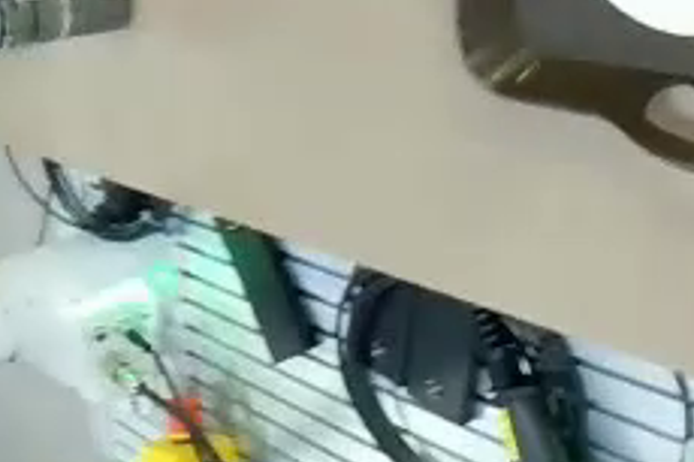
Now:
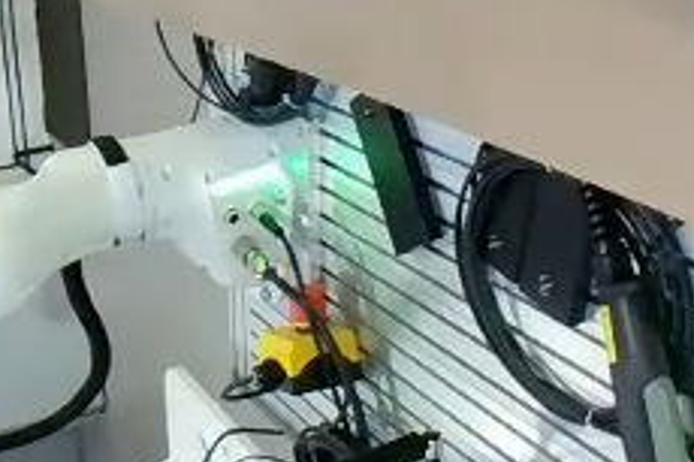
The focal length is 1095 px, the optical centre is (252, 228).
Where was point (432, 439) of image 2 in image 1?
out of view
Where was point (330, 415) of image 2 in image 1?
out of view
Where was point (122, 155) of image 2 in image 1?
out of view
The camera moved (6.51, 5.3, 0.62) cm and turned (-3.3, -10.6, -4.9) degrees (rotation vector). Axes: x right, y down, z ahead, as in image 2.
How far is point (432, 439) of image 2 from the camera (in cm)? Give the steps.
Match in image 1: out of view, so can't triangulate
Depth by eye ≈ 85.4 cm
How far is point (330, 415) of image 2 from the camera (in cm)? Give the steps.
Match in image 1: out of view, so can't triangulate
Depth by eye ≈ 110.2 cm
